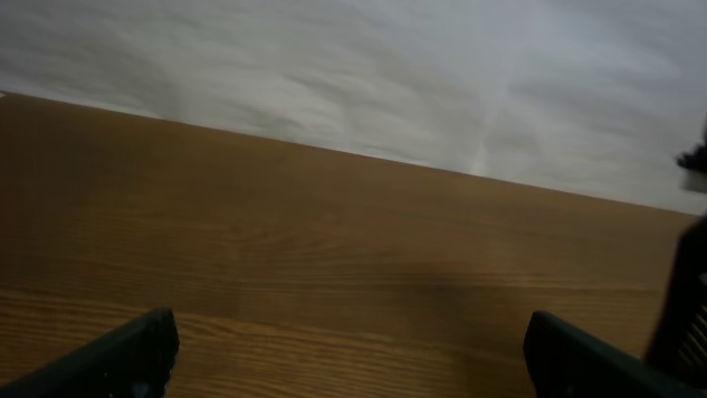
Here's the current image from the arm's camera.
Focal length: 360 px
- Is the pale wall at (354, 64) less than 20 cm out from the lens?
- no
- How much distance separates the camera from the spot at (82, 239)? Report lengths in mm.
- 340 mm
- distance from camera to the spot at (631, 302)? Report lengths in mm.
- 432 mm
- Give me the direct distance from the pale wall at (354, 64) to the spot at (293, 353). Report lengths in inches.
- 17.4 in
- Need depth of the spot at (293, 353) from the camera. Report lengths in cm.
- 28.3 cm
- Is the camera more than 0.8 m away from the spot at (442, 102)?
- no
